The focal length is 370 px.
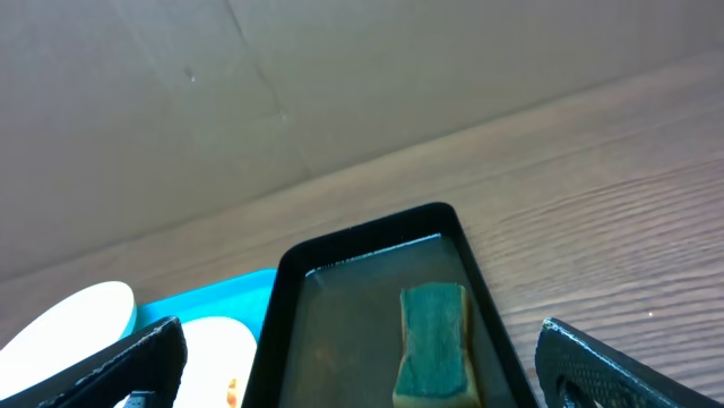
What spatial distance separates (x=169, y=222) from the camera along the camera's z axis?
69.8cm

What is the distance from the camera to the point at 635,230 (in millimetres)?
307

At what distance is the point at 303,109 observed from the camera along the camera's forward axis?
0.591 m

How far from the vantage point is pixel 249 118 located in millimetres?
597

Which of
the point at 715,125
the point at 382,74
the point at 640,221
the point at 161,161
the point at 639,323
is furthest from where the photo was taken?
the point at 161,161

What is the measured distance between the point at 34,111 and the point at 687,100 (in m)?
0.936

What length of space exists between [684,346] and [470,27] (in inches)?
18.07

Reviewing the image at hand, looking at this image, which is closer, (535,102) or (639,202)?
(639,202)

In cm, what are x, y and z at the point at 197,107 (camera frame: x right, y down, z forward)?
(-25.9, -15.3, 58.6)

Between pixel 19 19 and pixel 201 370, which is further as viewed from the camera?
pixel 19 19

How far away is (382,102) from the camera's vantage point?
584 mm

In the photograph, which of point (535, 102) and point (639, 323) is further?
point (535, 102)

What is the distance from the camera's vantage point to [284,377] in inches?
12.01

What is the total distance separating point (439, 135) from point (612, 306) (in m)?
0.400

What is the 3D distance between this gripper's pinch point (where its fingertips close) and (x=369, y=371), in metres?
0.210

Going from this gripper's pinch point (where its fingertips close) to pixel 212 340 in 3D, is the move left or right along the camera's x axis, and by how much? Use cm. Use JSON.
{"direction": "left", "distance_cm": 14.4}

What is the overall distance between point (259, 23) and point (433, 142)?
1.040ft

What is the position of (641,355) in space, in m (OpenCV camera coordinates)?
(0.176, 0.095, 0.226)

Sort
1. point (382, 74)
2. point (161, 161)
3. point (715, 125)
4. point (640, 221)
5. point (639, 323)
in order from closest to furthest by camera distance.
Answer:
point (639, 323) < point (640, 221) < point (715, 125) < point (382, 74) < point (161, 161)

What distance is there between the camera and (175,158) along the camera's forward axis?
629 mm

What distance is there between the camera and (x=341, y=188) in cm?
57.6

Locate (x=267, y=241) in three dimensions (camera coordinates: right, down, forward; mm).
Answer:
(-129, 55, 518)

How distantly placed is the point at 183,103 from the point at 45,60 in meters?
0.203

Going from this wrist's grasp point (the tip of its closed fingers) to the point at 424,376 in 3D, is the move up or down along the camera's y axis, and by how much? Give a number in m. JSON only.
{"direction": "down", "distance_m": 0.075}

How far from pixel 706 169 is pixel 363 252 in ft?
1.094

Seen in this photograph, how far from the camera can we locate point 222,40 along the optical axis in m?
0.537

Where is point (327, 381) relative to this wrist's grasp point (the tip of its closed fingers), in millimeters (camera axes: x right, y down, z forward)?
(-24, 105, 192)
